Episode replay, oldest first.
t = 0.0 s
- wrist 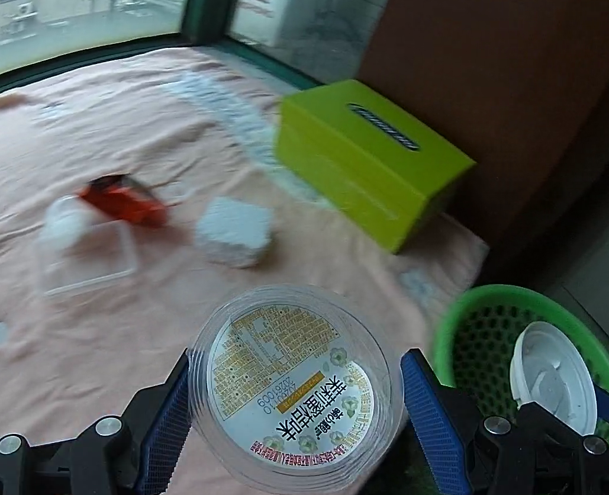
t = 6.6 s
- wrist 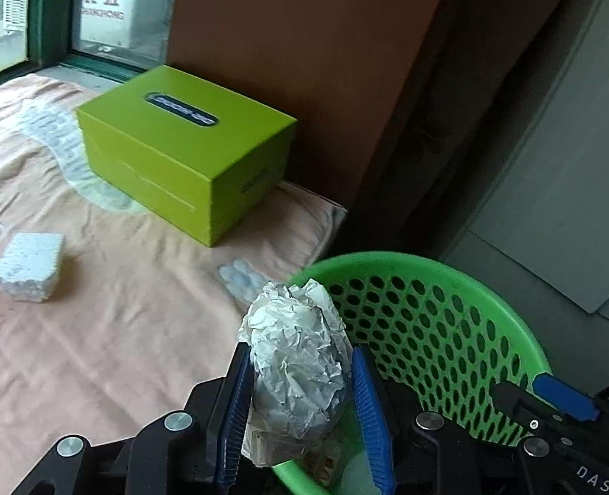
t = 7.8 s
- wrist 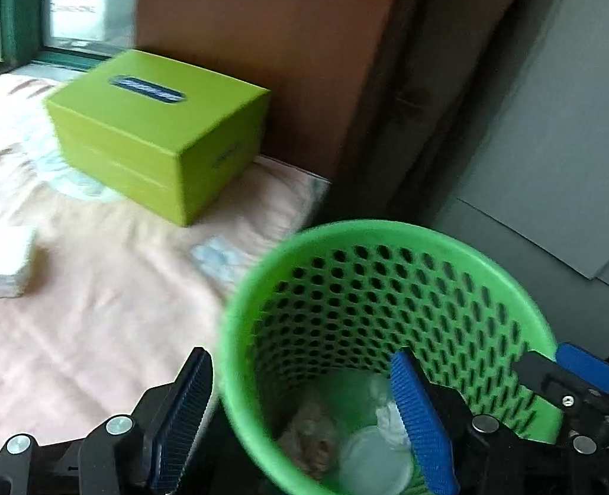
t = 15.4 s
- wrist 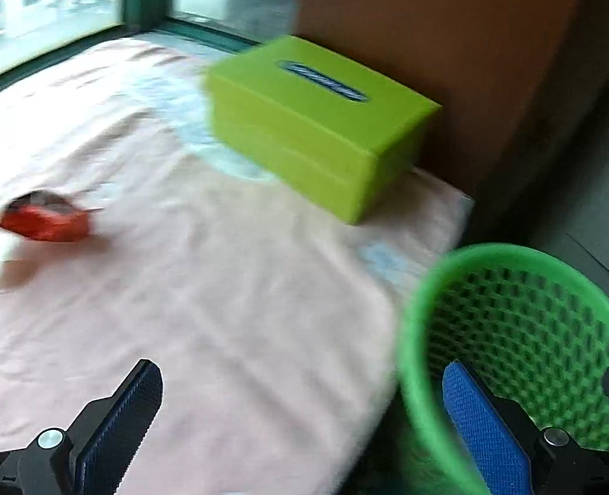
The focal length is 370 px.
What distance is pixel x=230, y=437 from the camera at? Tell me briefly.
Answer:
Pixel x=230, y=437 sits 203 millimeters from the camera.
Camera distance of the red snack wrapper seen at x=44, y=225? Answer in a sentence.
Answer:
From the lens, the red snack wrapper seen at x=44, y=225 is about 234 millimeters away.
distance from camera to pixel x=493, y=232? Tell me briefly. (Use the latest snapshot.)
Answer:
The camera is separated from pixel x=493, y=232 by 767 millimeters.
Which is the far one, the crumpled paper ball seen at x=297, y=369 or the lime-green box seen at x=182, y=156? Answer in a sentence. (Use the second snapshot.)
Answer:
Measured from the camera, the farther of the crumpled paper ball seen at x=297, y=369 and the lime-green box seen at x=182, y=156 is the lime-green box.
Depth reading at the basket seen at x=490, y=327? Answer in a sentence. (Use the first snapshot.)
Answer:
Along the camera's viewing axis, the basket seen at x=490, y=327 is 397 millimeters out.
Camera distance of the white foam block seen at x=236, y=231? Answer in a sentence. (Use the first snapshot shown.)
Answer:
The estimated depth of the white foam block seen at x=236, y=231 from the camera is 318 millimeters.
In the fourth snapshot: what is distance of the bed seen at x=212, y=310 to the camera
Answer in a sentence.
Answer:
From the look of it, the bed seen at x=212, y=310 is 261 millimeters from the camera.
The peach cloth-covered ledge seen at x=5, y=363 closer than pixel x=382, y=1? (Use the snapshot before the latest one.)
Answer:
yes
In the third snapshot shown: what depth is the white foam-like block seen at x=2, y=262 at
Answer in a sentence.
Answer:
From the look of it, the white foam-like block seen at x=2, y=262 is 223 millimeters from the camera.
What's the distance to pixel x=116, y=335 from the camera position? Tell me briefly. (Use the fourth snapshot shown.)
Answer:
Pixel x=116, y=335 appears at a camera distance of 232 millimeters.
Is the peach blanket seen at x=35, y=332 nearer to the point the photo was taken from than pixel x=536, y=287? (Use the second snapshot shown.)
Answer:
yes
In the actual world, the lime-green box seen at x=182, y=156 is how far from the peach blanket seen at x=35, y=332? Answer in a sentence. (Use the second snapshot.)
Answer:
The distance from the lime-green box seen at x=182, y=156 to the peach blanket seen at x=35, y=332 is 197 millimeters.
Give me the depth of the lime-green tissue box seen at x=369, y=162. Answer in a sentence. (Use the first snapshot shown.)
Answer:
Seen from the camera, the lime-green tissue box seen at x=369, y=162 lies at a depth of 359 millimeters.
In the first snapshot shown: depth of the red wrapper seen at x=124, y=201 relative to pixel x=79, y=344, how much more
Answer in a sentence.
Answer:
Relative to the camera, the red wrapper seen at x=124, y=201 is deeper than pixel x=79, y=344 by 55 millimeters.
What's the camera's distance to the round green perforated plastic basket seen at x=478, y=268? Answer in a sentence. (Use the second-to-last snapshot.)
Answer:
The round green perforated plastic basket seen at x=478, y=268 lies at roughly 321 millimeters from the camera.
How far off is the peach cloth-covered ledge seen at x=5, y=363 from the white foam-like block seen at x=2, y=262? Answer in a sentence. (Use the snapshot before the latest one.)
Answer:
The actual distance between the white foam-like block seen at x=2, y=262 and the peach cloth-covered ledge seen at x=5, y=363 is close to 83 millimeters.
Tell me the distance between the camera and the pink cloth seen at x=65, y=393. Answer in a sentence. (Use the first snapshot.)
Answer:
The distance between the lens and the pink cloth seen at x=65, y=393 is 199 millimeters.
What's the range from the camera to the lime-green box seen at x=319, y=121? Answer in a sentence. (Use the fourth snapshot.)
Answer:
The lime-green box seen at x=319, y=121 has a depth from the camera of 294 millimeters.
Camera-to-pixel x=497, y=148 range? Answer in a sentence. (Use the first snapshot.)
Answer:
The estimated depth of pixel x=497, y=148 from the camera is 407 millimeters.
